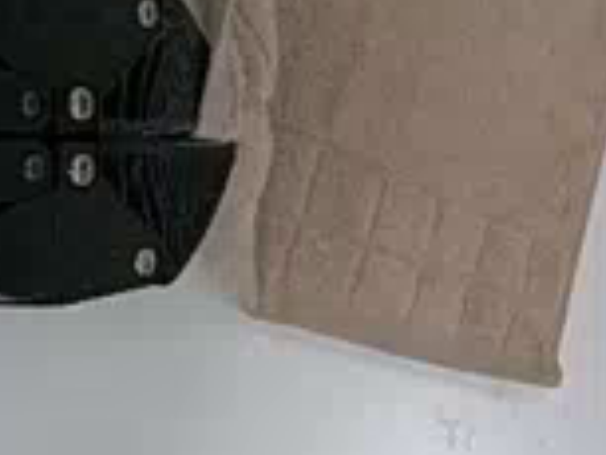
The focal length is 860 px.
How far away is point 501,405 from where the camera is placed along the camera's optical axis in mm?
397

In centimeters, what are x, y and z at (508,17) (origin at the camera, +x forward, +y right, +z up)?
(38.2, 9.3, 9.7)

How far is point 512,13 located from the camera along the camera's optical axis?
383 millimetres

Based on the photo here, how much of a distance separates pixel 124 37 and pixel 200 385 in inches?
7.07

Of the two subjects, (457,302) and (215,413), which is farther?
(457,302)

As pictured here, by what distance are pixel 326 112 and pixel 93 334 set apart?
0.375ft

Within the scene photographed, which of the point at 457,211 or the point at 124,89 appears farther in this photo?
the point at 457,211

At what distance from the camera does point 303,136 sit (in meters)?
0.344

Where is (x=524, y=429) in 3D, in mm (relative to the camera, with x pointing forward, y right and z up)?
(405, 104, -96)

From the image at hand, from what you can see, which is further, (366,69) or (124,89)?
(366,69)

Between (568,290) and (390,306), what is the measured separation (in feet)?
0.329

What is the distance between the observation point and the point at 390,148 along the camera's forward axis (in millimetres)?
360

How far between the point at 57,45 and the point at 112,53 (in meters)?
0.014

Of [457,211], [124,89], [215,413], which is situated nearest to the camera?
[124,89]

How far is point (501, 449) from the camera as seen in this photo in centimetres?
39.9

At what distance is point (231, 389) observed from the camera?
340 mm

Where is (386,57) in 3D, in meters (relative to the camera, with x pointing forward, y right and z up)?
(0.357, 0.034, 0.071)

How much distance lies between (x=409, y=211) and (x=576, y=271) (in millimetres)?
103

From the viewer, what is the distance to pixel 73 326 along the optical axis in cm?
31.5

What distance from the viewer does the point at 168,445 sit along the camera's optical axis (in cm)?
33.2

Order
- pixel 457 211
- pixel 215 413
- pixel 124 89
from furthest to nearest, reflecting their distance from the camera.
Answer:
pixel 457 211 > pixel 215 413 > pixel 124 89

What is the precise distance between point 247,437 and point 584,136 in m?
0.206

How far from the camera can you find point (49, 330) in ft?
1.023
